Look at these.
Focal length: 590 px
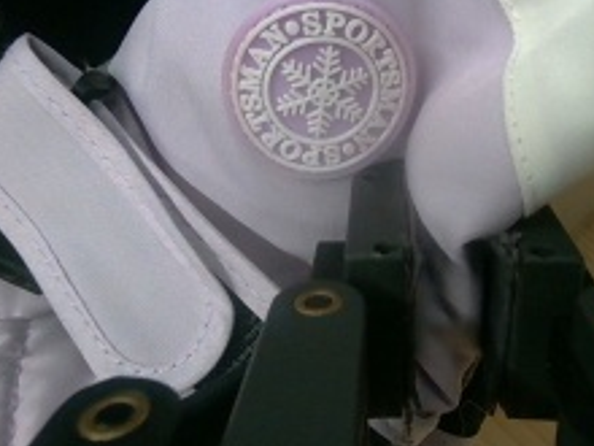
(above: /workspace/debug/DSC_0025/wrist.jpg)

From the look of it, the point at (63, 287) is 11.0 centimetres from the camera.
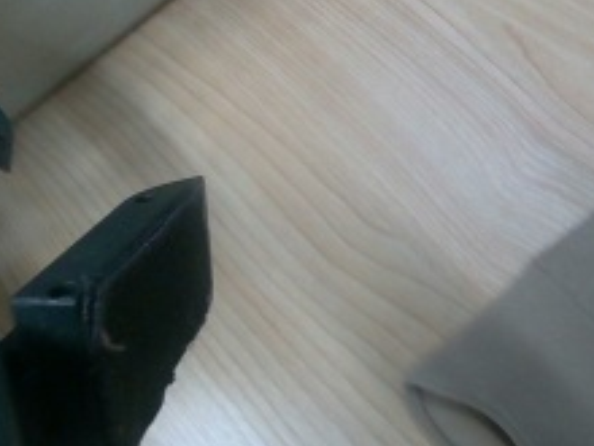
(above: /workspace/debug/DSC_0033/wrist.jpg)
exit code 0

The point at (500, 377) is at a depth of 17.5 centimetres.
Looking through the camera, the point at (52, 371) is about 6.8 centimetres away.
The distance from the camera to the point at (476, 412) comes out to 17.3 centimetres.
